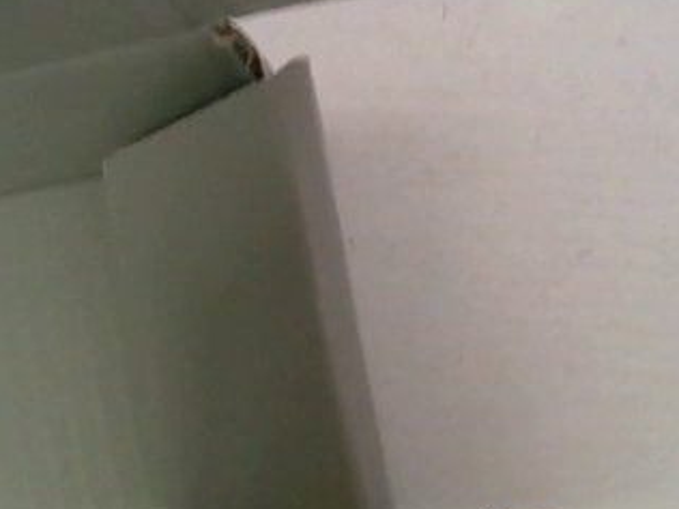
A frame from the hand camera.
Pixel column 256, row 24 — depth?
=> approx. 127 millimetres
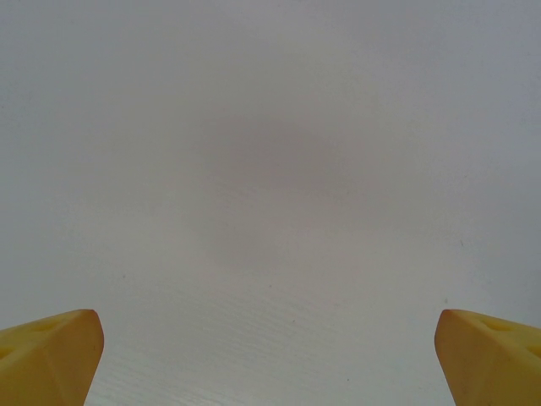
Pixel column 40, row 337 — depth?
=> approx. 73 millimetres
